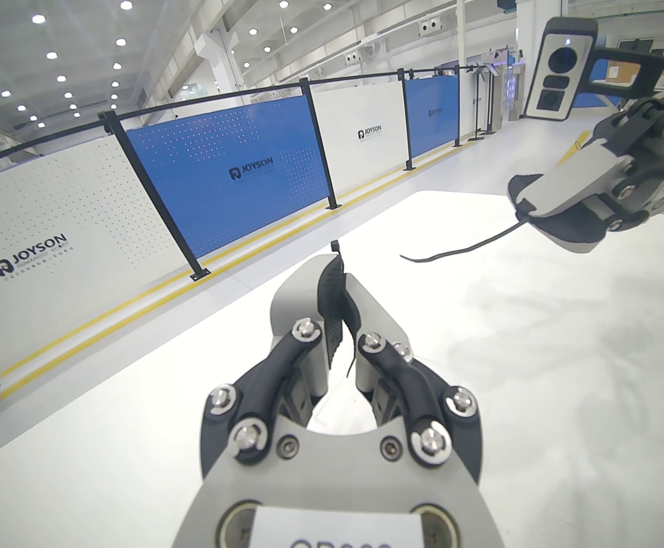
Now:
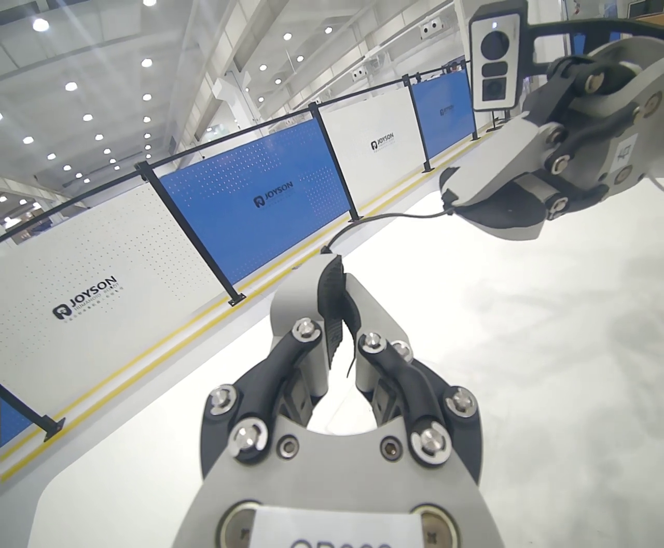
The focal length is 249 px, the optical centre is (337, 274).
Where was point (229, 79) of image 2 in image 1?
[215, 37]
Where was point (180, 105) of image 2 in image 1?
[156, 55]
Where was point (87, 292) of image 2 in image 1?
[32, 249]
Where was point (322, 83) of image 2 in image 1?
[313, 60]
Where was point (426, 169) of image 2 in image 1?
[408, 167]
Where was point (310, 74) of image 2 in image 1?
[303, 48]
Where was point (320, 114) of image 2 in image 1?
[311, 92]
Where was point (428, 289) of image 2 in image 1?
[416, 283]
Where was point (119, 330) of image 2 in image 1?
[64, 295]
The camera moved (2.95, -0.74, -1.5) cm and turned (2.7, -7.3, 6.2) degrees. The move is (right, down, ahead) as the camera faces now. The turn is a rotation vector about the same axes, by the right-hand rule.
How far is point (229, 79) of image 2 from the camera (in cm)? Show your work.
Match in image 1: (215, 37)
Lens distortion: too large to triangulate
Depth: about 409.0 cm
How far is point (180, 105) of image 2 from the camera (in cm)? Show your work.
Match in image 1: (156, 55)
Lens distortion: too large to triangulate
Depth: about 451.5 cm
